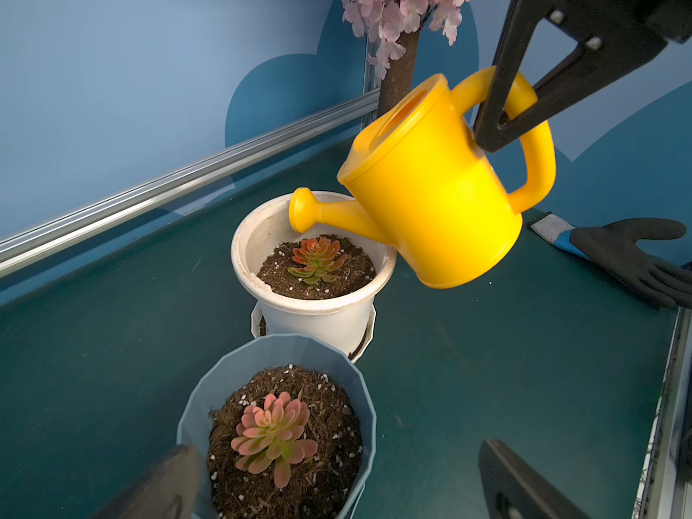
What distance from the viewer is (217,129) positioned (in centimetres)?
52.7

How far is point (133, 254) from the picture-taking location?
45.9 cm

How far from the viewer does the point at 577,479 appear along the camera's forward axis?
0.289 metres

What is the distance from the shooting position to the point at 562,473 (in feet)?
0.957

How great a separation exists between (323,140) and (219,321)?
1.573 feet

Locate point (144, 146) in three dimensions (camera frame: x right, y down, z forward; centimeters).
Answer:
(-31.5, -16.3, 45.7)

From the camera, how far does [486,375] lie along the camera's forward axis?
357mm

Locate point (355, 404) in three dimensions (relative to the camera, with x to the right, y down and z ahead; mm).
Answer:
(7, 113, 234)

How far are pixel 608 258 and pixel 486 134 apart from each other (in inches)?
17.48

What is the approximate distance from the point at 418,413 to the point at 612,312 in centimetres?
34.2

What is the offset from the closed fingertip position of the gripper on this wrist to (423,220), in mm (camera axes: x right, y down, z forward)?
(56, -81, 113)

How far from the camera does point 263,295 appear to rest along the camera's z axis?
0.241 metres

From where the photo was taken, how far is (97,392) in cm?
31.7

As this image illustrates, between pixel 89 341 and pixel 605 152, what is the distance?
0.833 m

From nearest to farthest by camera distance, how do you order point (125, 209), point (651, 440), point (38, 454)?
point (38, 454)
point (651, 440)
point (125, 209)

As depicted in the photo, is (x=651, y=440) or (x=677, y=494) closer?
(x=677, y=494)

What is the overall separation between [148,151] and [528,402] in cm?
62.8

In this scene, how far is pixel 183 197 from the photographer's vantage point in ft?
1.683

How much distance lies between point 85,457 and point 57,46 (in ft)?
1.412

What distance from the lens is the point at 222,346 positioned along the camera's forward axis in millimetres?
363

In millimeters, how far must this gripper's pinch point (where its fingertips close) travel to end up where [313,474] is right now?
144

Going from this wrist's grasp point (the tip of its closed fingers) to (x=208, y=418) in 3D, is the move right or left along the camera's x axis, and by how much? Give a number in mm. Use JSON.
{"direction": "left", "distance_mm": 106}

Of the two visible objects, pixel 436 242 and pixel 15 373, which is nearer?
pixel 436 242

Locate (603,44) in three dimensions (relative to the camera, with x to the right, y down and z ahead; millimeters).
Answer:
(115, -90, 139)

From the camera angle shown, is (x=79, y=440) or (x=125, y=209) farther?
(x=125, y=209)

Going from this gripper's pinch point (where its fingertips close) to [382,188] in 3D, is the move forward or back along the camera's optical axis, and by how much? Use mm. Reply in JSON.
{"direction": "forward", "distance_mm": 109}

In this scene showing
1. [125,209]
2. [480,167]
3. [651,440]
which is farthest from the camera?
[125,209]
